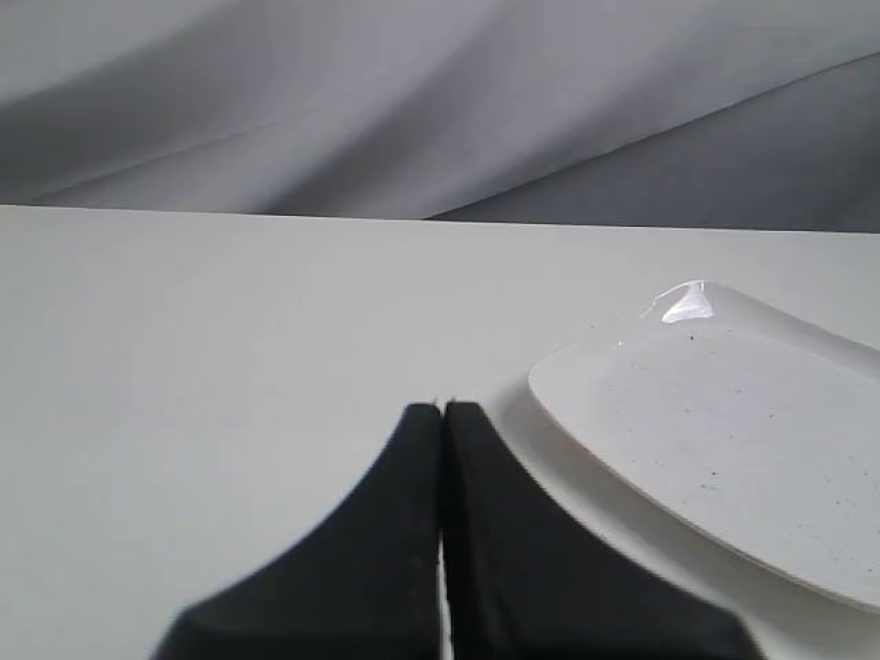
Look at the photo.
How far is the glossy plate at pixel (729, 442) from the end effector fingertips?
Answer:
About 277 mm
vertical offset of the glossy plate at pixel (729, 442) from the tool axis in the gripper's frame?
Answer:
119 mm down
